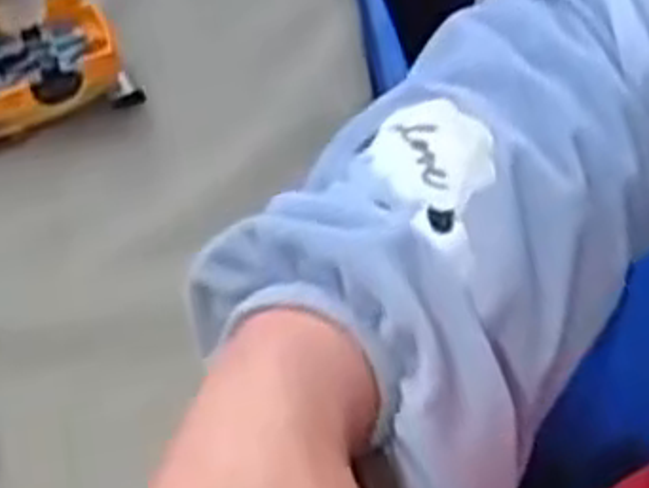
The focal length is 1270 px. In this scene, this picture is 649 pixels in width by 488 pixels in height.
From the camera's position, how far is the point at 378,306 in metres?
0.344

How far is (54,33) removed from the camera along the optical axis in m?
0.507

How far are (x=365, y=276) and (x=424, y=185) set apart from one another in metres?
0.049

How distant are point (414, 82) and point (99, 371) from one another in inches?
5.66

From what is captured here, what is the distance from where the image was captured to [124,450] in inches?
16.49

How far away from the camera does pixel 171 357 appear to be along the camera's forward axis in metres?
0.440

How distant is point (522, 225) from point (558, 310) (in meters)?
0.030

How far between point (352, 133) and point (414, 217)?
52 millimetres

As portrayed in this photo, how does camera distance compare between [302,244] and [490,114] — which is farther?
[490,114]

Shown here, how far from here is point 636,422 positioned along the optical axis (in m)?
0.695

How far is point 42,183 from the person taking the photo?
0.484 m

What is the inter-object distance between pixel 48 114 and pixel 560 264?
214 mm

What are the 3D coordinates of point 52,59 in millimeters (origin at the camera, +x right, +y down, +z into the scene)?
(-109, -73, 499)

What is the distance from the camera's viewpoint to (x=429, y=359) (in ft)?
1.097

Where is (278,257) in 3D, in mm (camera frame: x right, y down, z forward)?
(-13, 4, 360)

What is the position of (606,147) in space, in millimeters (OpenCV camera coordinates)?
(85, -30, 393)

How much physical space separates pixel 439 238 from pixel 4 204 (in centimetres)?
19.1

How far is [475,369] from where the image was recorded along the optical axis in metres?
0.354

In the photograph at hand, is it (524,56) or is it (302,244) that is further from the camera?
(524,56)

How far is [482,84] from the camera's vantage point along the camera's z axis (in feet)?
1.306
